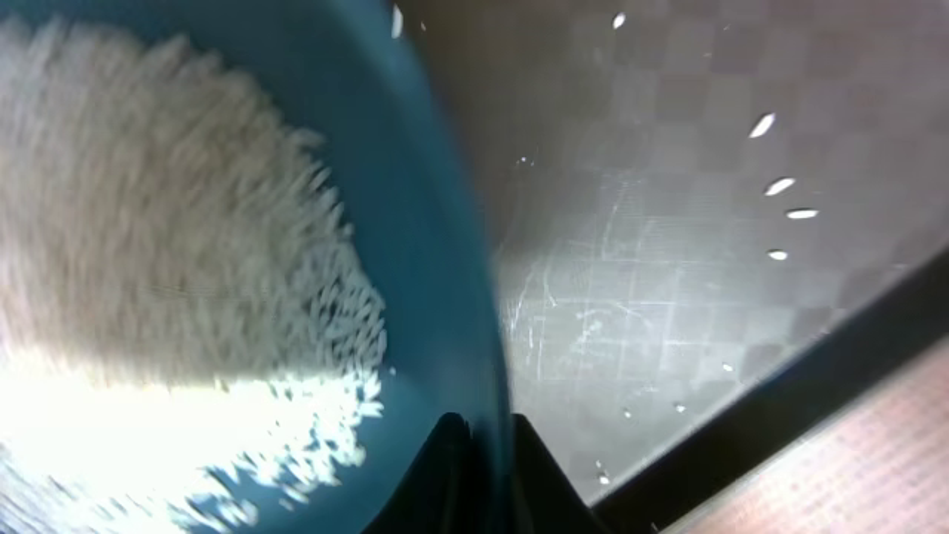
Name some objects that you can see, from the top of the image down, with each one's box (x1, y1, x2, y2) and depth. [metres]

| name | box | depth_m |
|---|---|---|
| white rice grain | [0, 21, 386, 533] | 0.132 |
| white rice grain | [749, 113, 776, 138] | 0.127 |

